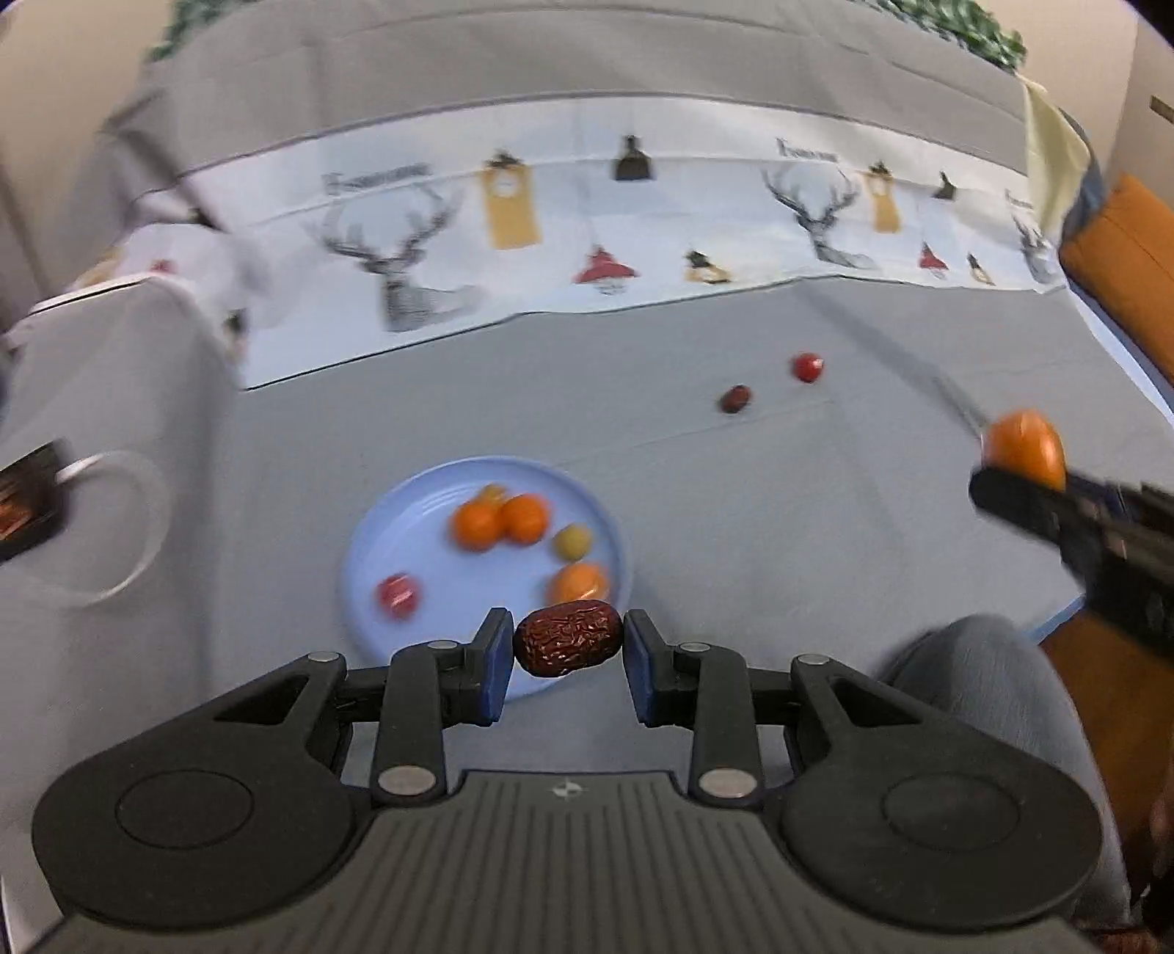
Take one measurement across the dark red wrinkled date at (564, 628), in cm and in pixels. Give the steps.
Real size ≈ 1.9 cm
Endpoints: (557, 604), (578, 670)
Size in the image = √((578 − 557)² + (670 − 604)²) = 69 px
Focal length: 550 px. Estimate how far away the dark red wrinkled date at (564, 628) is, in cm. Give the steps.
Distance = focal length × real size ÷ size in the image = 550 × 1.9 ÷ 69 = 15.1 cm
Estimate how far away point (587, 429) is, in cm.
48.8
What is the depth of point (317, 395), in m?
0.515
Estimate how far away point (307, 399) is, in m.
0.510
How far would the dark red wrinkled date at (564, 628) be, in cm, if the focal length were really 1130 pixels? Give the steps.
Distance = focal length × real size ÷ size in the image = 1130 × 1.9 ÷ 69 = 31.1 cm
